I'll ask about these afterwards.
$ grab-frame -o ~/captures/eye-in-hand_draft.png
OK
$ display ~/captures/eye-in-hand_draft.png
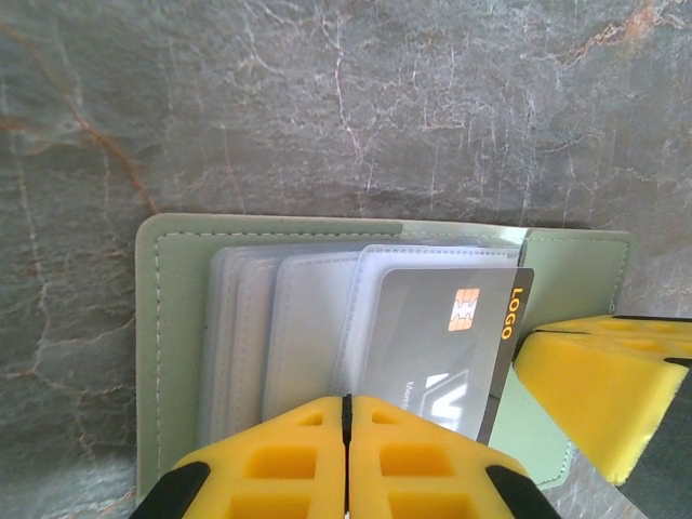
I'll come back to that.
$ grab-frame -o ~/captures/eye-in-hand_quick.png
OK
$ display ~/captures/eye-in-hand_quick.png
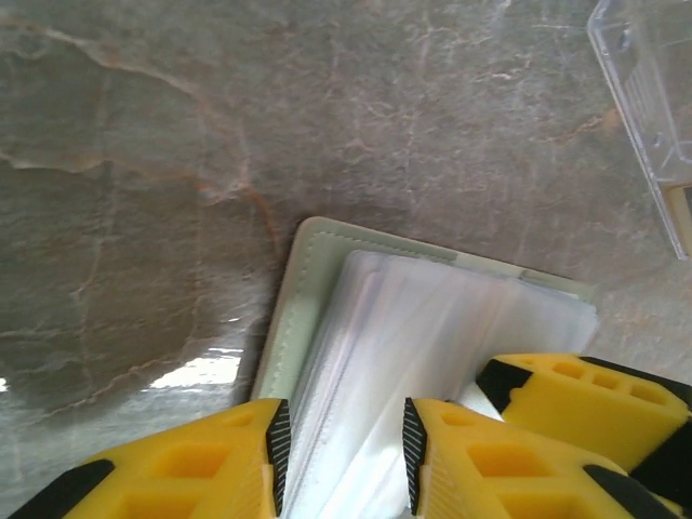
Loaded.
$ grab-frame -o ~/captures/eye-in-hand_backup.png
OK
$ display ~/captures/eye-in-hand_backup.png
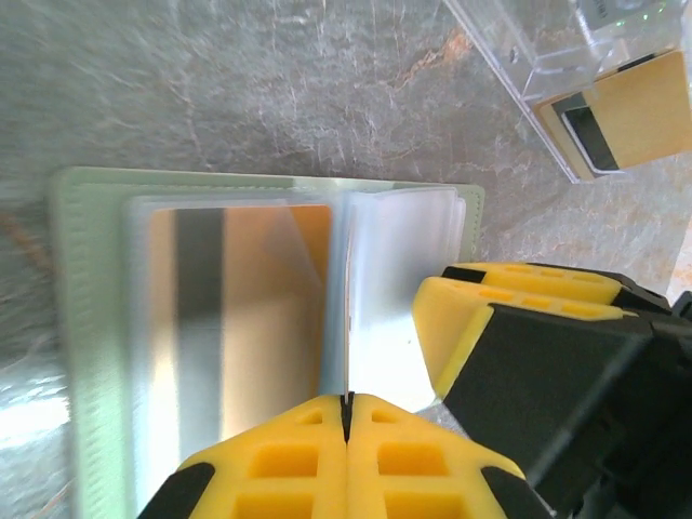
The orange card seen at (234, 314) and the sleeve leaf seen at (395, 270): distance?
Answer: 0.066 m
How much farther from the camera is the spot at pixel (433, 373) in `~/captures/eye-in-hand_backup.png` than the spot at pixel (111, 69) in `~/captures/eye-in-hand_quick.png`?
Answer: 0.064 m
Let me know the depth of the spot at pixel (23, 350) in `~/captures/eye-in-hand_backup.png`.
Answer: 0.090 m
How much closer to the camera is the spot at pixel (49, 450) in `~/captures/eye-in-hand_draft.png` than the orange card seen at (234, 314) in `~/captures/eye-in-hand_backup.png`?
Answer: 0.039 m
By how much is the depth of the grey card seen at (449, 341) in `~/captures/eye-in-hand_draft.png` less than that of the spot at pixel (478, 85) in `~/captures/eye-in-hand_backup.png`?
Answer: 0.065 m
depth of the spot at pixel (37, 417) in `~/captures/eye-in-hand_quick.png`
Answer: 0.086 m
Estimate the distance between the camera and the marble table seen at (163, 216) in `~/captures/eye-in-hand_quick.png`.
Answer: 0.086 m
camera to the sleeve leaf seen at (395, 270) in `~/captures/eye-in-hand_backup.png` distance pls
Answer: 0.160 m
